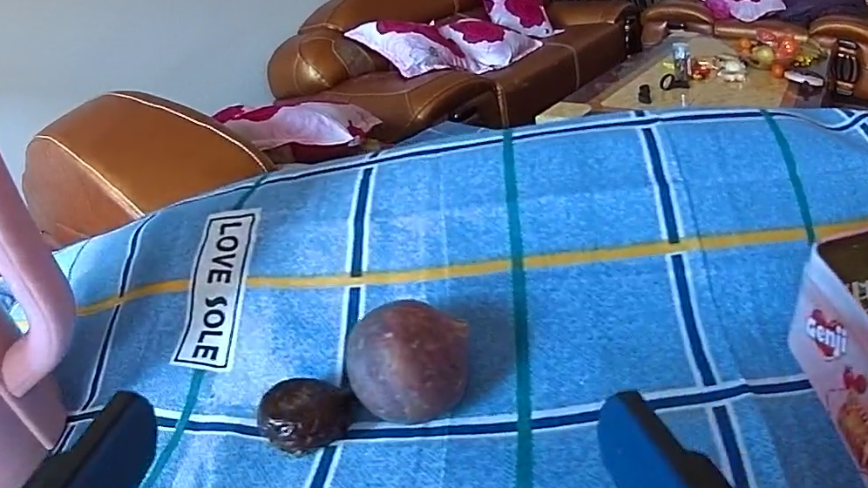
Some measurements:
Prompt: Is the smaller dark wrinkled fruit at pixel 301,416 too wide for the fingers, given they open to 80 mm?
Response: No.

Prompt: For the smaller dark wrinkled fruit at pixel 301,416 to end up horizontally centred in the image, which way sideways does it need to move?
Response: Right.

